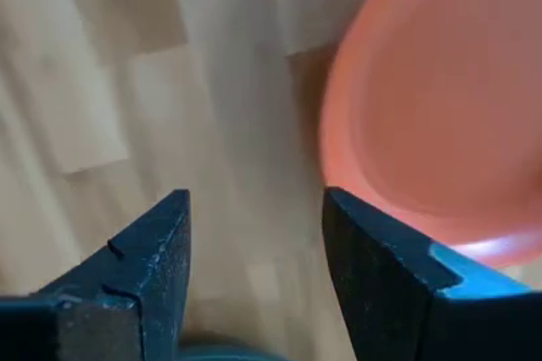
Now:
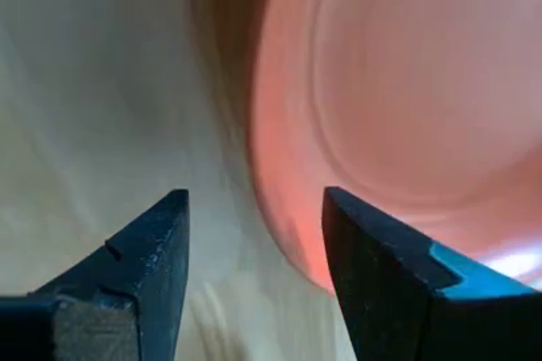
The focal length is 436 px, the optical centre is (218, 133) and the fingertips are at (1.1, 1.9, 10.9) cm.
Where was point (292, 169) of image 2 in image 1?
[343, 172]
